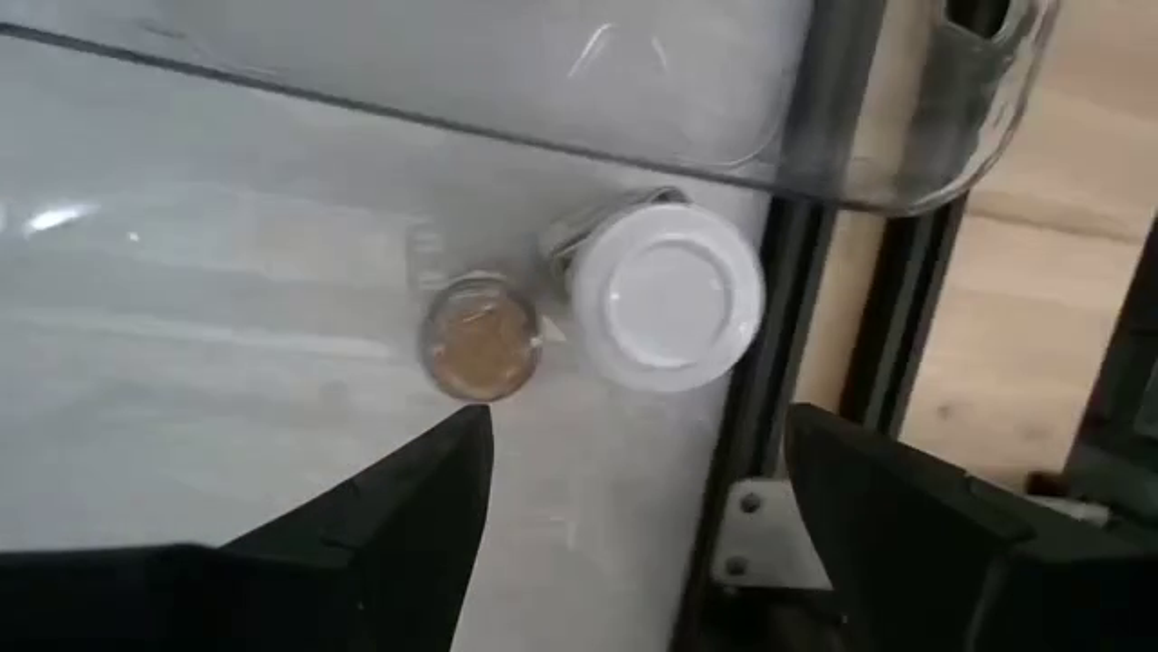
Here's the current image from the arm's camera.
Prompt: I'm curious how wide the white-capped round jar @ (668, 294) is.
Response: 1.8 in

Prompt: Work out how far the white-capped round jar @ (668, 294) is from the camera's viewpoint.
Response: 5.2 in

Prompt: Estimate the camera's range to the smaller tan-topped jar @ (480, 339).
Response: 7.2 in

